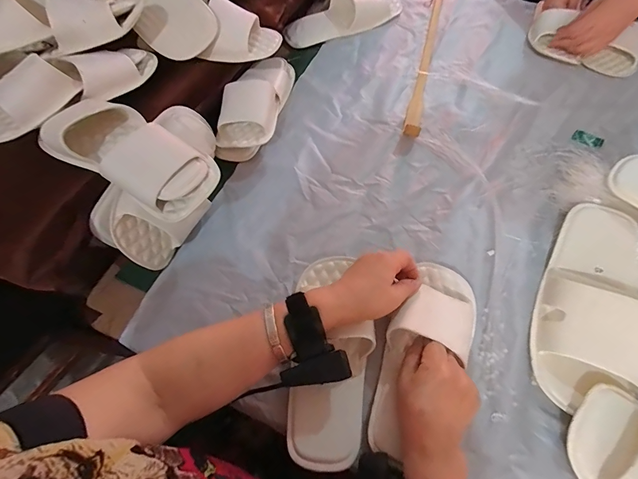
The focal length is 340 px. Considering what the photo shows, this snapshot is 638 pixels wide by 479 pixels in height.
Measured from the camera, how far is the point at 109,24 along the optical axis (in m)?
0.459

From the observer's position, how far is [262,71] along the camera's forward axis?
619mm

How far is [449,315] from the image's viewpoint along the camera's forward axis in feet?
1.325

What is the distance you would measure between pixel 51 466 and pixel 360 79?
2.191ft

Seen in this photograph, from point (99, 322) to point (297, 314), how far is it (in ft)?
0.964

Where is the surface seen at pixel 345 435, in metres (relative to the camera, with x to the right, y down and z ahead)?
(0.029, 0.211, 0.370)

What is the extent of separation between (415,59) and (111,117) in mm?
552

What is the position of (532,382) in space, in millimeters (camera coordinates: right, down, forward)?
(246, 165, 397)

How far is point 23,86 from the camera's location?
414 mm

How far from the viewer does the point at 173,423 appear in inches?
12.39

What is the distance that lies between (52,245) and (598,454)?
0.649 meters

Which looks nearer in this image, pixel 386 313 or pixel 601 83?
pixel 386 313

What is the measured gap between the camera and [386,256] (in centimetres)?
39.0

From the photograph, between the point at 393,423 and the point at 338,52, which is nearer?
the point at 393,423

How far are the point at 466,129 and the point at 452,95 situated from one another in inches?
3.41

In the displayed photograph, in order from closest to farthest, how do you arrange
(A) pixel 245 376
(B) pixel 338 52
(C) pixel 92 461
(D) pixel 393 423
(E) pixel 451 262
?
(C) pixel 92 461
(A) pixel 245 376
(D) pixel 393 423
(E) pixel 451 262
(B) pixel 338 52

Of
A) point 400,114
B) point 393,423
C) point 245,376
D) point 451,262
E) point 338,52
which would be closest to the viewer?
point 245,376

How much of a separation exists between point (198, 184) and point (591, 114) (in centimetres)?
66.2

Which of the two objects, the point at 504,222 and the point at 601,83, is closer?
the point at 504,222

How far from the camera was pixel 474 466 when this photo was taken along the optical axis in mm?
363

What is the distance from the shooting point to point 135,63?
0.481m

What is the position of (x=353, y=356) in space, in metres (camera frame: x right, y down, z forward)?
(0.042, 0.141, 0.416)

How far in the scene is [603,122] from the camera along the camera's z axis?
0.589m
